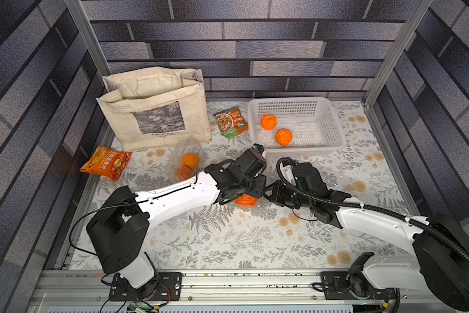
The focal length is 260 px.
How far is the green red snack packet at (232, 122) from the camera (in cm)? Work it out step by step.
True span ≈ 12.6 cm
Opposite edges: (225, 110), (238, 135)
Span in the image = √((238 - 225)² + (135 - 110)²) = 28 px
Depth = focal length · true span / span in the image = 260 · 12.6 / 28 = 117.0 cm
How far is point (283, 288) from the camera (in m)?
0.769
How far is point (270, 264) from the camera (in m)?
0.796
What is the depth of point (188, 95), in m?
0.891
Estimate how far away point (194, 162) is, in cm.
94.6
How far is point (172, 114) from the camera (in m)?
0.951
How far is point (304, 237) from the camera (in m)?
0.849
